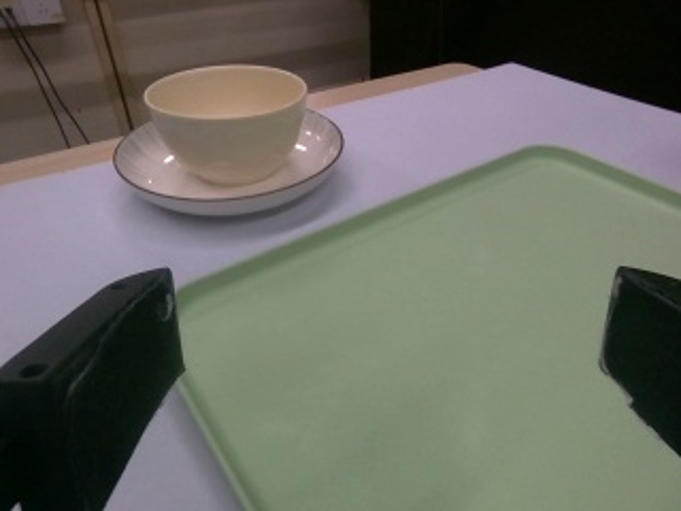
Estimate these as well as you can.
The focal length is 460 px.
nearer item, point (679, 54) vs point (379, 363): Point (379, 363)
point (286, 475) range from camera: 19 cm
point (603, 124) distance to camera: 49 cm
